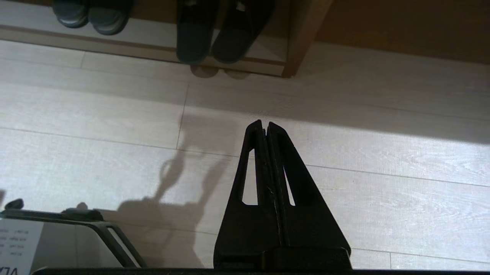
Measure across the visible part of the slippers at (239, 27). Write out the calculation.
Real span ≈ 9.9 cm
Endpoints: (224, 21), (258, 35)
Apparent span = √((258 - 224)² + (35 - 21)²) = 37 px
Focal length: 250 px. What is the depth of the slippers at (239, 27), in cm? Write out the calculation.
Depth = focal length × real span / apparent span = 250 × 9.9 / 37 = 66.9 cm
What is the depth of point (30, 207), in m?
0.590
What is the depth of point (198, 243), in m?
0.597
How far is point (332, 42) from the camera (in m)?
0.762
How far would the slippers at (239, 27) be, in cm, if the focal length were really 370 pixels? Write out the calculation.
Depth = focal length × real span / apparent span = 370 × 9.9 / 37 = 99.0 cm
